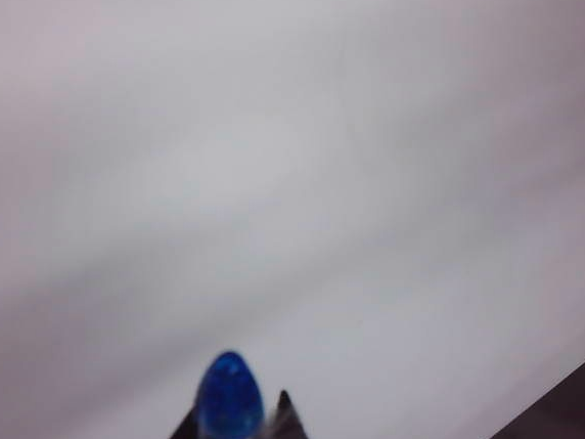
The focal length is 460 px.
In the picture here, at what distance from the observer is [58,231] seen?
207mm

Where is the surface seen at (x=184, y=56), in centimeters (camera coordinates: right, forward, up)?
(-5.3, 23.0, 8.0)

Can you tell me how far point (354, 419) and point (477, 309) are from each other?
0.109 m

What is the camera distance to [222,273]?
0.235m

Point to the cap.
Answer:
(228, 396)

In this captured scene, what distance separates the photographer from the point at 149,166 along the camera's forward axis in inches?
8.74

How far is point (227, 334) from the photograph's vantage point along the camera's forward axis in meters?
0.237

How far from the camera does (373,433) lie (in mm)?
277

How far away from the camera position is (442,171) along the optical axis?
288 mm

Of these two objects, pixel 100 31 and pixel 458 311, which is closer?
pixel 100 31

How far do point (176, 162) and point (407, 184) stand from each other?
5.35 inches

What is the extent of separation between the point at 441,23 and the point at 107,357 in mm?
267

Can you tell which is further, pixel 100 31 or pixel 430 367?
pixel 430 367

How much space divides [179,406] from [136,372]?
0.028 metres

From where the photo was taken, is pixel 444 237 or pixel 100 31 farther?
pixel 444 237

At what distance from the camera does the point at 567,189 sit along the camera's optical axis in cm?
32.9

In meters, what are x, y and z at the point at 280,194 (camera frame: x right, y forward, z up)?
(-0.006, 0.248, 0.013)

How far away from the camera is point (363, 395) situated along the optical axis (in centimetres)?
27.4
